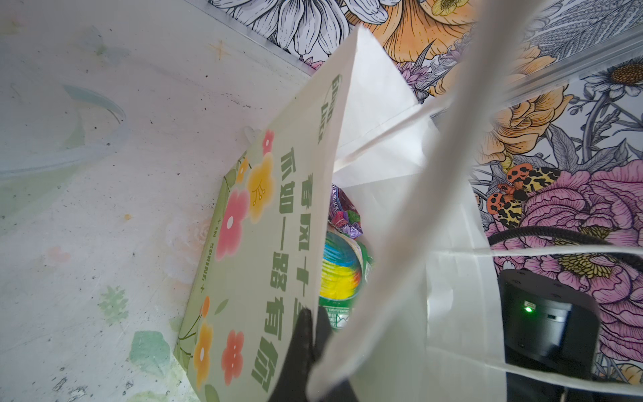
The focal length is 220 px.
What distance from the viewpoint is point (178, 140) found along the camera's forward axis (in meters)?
0.298

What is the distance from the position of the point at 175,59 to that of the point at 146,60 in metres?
0.036

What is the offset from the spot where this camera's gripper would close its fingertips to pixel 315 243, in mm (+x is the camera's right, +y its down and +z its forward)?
(1, -31, 3)

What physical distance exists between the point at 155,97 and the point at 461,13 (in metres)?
0.520

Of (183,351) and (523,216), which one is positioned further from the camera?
(523,216)

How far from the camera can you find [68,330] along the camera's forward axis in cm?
20.9

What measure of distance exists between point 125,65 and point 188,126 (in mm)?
92

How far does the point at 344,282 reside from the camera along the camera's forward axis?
0.493ft

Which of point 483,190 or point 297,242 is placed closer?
point 297,242

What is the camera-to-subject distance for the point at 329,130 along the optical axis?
10.8 centimetres

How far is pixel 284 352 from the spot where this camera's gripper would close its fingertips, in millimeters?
21

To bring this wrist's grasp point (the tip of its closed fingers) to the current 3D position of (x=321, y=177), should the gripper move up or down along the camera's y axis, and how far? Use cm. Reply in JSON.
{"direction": "up", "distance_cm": 5.8}

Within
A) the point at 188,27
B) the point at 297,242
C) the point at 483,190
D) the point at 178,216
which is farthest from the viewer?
the point at 483,190

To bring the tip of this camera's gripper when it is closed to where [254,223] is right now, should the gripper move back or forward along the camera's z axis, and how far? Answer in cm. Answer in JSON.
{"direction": "forward", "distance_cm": 6.9}

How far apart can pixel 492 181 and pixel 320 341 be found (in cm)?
71.2

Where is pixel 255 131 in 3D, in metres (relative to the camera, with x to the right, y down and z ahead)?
(-0.096, -0.096, 0.373)

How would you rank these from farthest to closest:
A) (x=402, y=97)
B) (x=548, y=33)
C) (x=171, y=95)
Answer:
(x=548, y=33), (x=171, y=95), (x=402, y=97)

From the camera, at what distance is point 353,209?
24.6cm

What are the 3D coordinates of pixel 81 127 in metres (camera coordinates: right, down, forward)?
(-0.248, -0.067, 0.241)

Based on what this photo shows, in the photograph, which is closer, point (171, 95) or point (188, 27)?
point (171, 95)

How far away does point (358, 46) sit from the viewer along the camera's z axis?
0.393 ft

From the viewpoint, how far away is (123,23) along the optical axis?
284mm

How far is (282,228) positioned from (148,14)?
1.203ft

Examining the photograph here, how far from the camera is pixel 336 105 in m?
0.109

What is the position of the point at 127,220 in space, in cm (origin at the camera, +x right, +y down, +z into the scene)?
(-20.7, 2.7, 25.0)

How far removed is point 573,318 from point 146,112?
475mm

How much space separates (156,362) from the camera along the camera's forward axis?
0.795 feet
